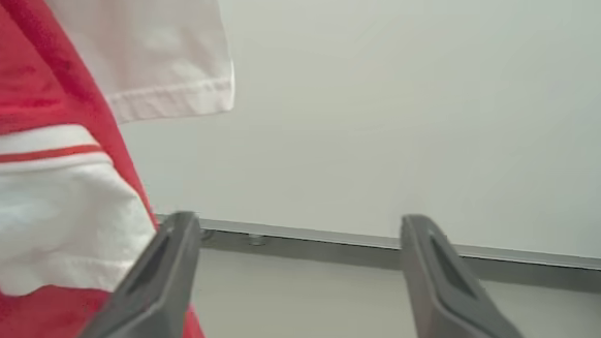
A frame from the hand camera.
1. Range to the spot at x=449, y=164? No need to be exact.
62 cm
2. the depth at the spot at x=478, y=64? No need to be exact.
55 cm
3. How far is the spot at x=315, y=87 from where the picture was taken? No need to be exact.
60 cm
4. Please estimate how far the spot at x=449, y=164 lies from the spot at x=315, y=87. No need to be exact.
19 cm
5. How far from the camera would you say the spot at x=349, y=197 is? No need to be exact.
68 cm
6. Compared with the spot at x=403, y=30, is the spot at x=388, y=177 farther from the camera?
yes
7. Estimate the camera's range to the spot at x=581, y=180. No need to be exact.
60 cm
